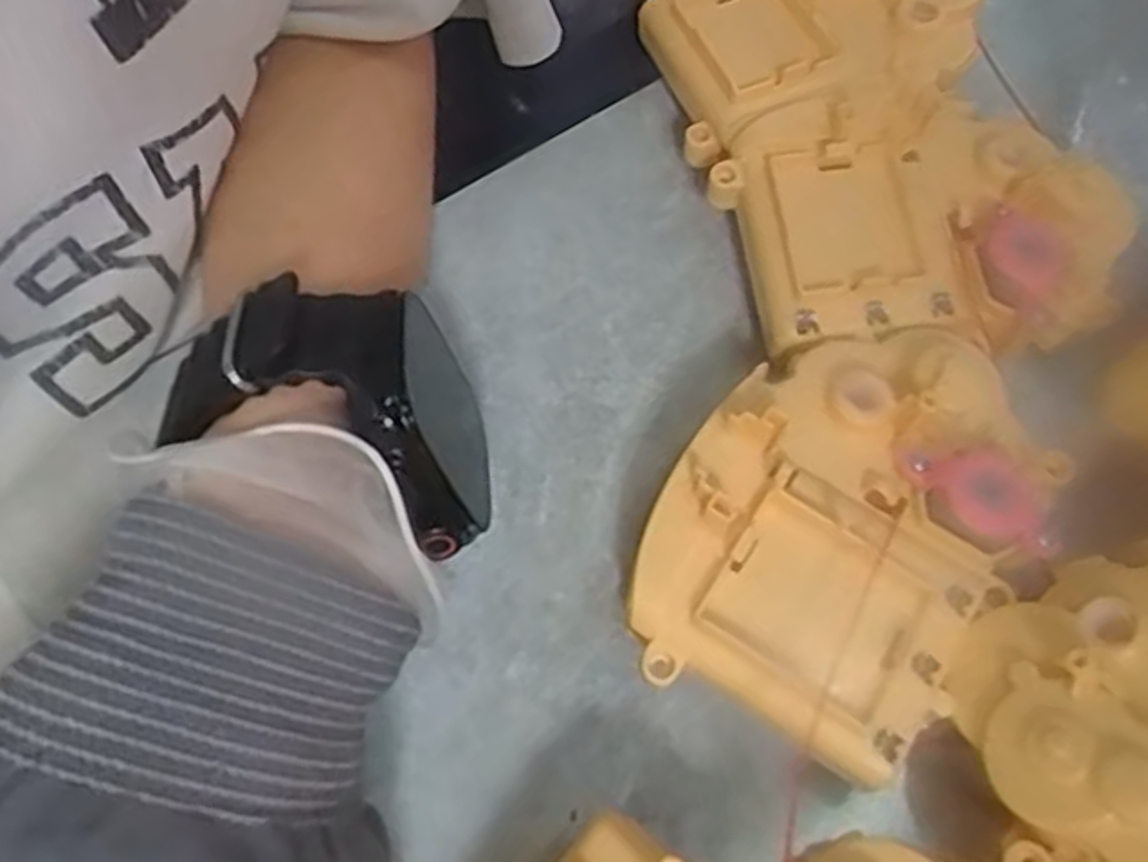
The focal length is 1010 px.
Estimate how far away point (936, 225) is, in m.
0.246
